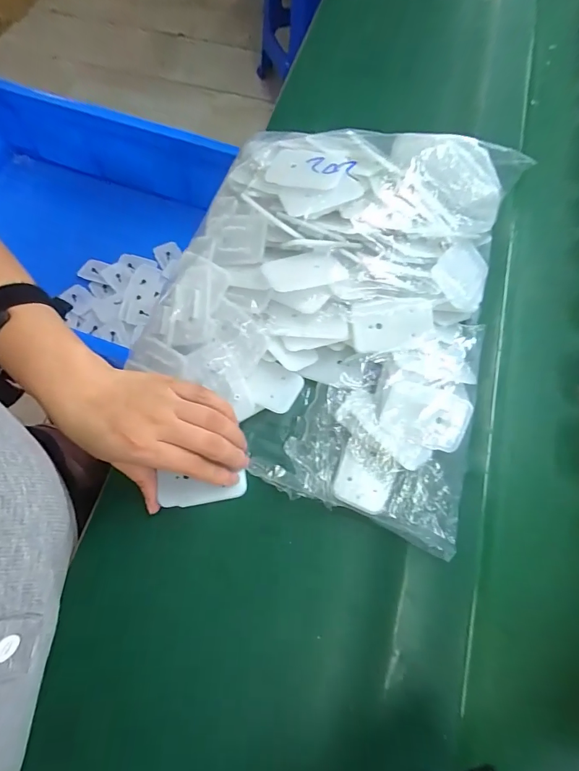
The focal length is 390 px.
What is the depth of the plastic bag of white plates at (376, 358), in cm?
33.9
